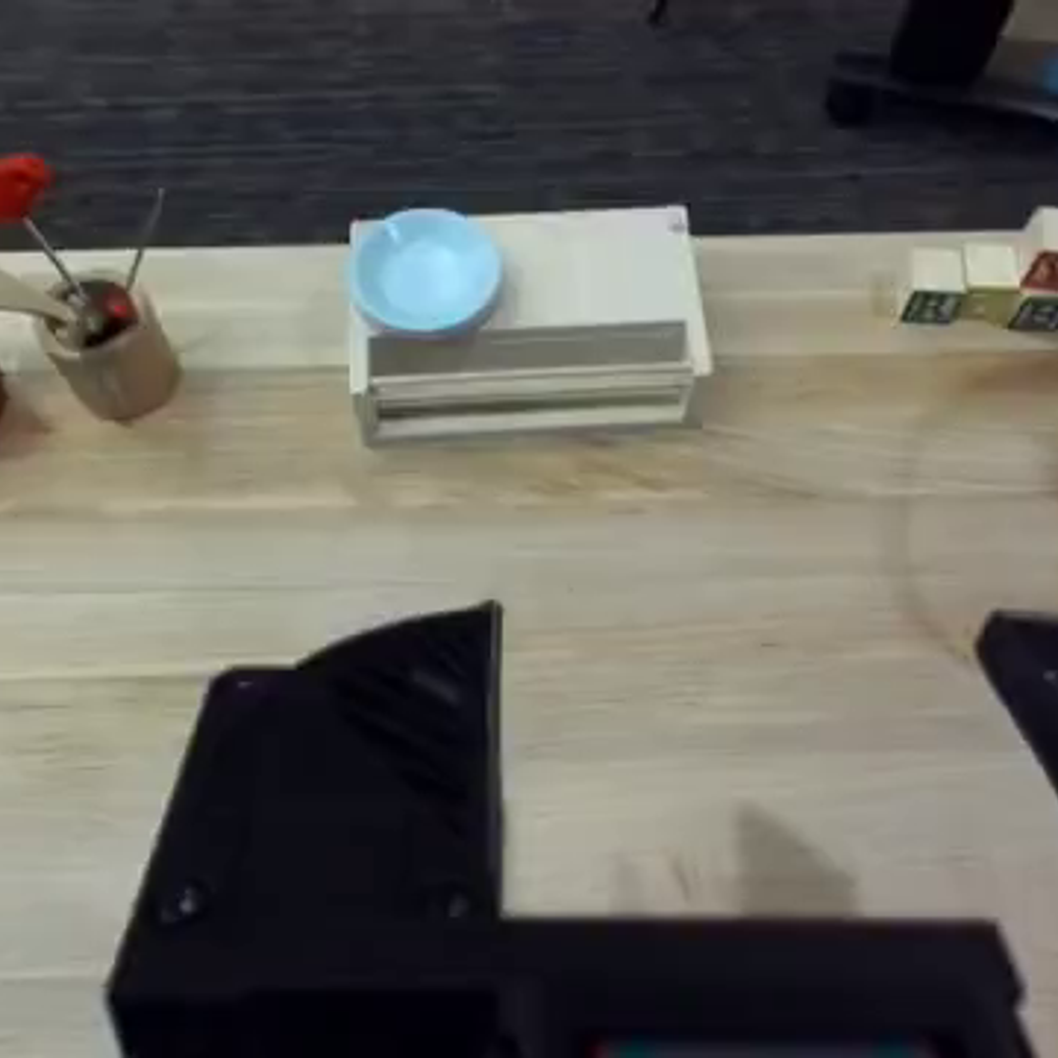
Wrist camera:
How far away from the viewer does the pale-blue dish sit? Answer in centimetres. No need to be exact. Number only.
56

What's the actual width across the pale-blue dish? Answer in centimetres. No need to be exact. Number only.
8

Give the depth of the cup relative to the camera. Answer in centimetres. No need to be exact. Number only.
56

